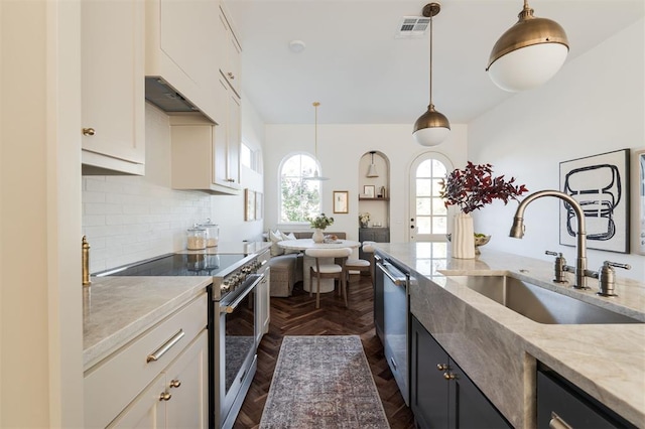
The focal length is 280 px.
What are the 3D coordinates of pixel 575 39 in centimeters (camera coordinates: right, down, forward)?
(267, -184, 297)

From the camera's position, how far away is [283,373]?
2.16 metres

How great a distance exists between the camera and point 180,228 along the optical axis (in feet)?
7.23

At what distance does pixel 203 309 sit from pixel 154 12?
134 cm

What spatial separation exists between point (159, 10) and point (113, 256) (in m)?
1.21

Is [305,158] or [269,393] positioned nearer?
[269,393]

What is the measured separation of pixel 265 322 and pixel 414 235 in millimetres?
4012

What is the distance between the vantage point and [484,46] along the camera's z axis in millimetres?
2980

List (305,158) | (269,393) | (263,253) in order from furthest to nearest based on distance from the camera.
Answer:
(305,158), (263,253), (269,393)

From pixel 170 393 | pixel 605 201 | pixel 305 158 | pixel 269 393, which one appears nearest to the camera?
pixel 170 393

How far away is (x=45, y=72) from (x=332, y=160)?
5.39m

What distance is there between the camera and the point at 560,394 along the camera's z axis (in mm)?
578

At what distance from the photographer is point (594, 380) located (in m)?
0.49

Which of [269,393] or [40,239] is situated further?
[269,393]

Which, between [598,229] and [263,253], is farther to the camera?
[598,229]

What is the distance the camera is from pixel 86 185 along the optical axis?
1275 mm

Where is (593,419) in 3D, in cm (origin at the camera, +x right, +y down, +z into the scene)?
(49, 37, 51)

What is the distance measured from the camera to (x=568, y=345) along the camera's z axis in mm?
615

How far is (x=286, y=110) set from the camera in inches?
195

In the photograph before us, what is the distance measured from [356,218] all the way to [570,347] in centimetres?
517

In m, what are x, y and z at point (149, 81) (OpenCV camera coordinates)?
(-0.85, -0.66, 1.38)

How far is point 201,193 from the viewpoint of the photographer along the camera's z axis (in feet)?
8.38

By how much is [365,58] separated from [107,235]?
3.05 meters
